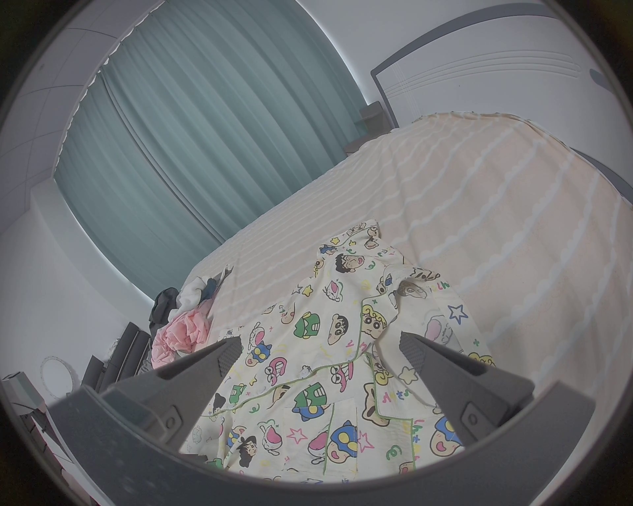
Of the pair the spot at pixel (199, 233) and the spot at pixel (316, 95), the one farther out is the spot at pixel (199, 233).
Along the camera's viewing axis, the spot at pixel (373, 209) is 436 mm out.
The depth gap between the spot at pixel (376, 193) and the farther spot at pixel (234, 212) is 927 mm.
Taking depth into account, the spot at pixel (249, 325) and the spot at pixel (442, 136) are 687 mm apart.
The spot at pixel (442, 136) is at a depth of 345 mm.
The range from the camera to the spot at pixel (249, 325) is 340 mm.
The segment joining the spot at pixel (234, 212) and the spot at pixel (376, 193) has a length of 1307 mm.
